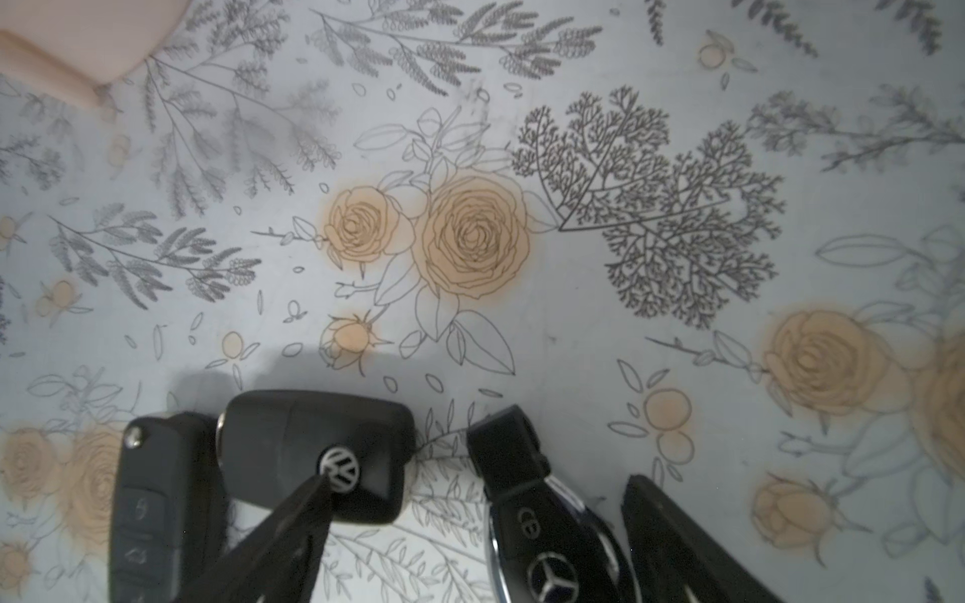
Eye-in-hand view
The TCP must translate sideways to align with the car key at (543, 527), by 17 mm right.
